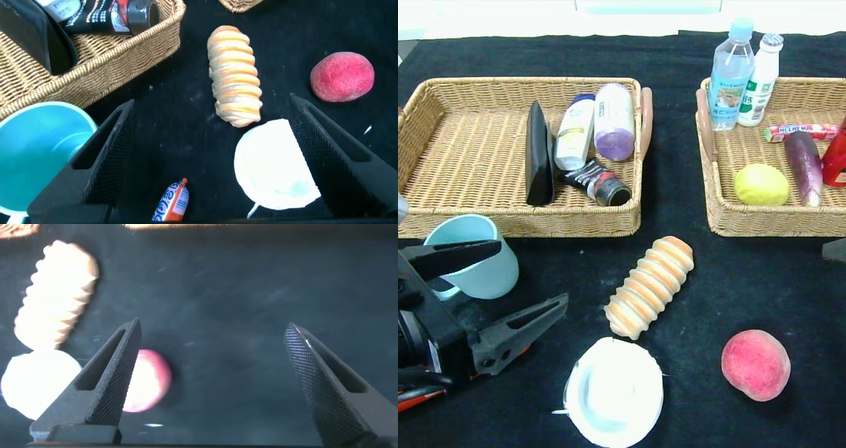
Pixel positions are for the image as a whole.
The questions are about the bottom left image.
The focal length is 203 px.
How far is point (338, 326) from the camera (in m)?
0.231
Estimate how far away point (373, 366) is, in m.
0.234
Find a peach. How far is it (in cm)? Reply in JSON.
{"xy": [146, 379], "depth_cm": 22.7}
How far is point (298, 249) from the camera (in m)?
0.221
